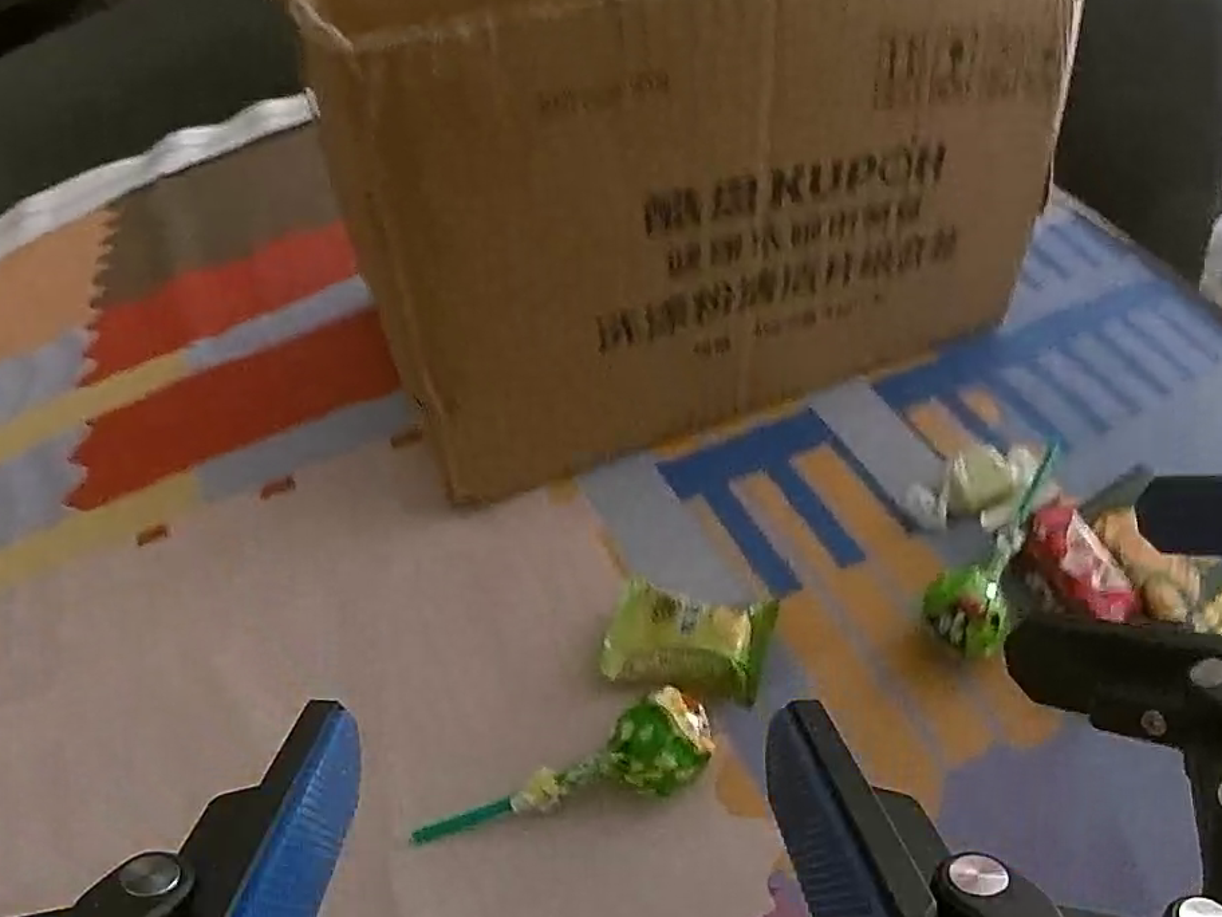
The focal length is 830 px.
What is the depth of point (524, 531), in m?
0.255
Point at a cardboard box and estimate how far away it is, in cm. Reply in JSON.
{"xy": [673, 165], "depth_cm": 19.2}
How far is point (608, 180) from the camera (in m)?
0.189
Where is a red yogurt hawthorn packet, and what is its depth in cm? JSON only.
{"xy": [1067, 553], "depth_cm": 20.4}
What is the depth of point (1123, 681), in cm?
10.9
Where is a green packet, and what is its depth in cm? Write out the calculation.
Location: (709, 649)
Endpoints: (607, 627), (766, 653)
Apparent size = sqrt((766 - 607)^2 + (653 - 627)^2) = 161 px
Real size ≈ 4.3 cm
Depth = focal length * real size / apparent size = 830 * 4.3 / 161 = 22.2 cm
